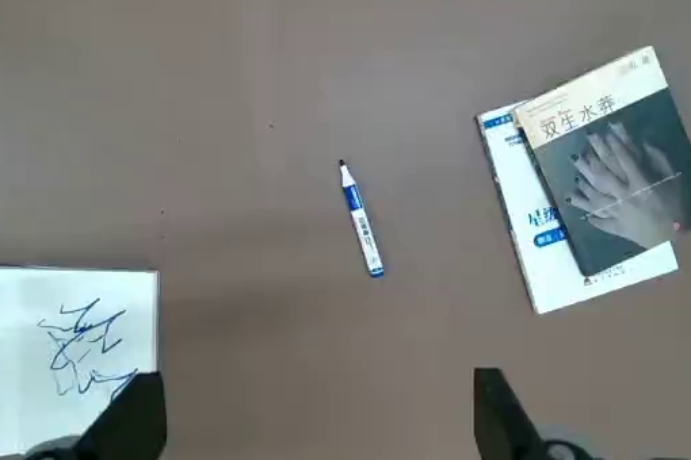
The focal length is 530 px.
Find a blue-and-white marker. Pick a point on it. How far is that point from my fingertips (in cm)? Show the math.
Where the fingertips would meet: at (323, 372), depth ≈ 15.6 cm
Blue-and-white marker: at (348, 186), depth ≈ 58.1 cm
Ahead = object depth - fingertip depth = 58.1 - 15.6 = 42.5 cm
Right of the fingertips ≈ 0.4 cm
Down from the fingertips ≈ -5.8 cm
Straight-line distance = sqrt(ahead^2 + right^2 + down^2) = sqrt(42.5^2 + 0.4^2 + (-5.8)^2) = 42.9 cm
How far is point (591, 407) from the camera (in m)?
0.614
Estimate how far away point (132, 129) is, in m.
0.581
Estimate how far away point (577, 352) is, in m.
0.611
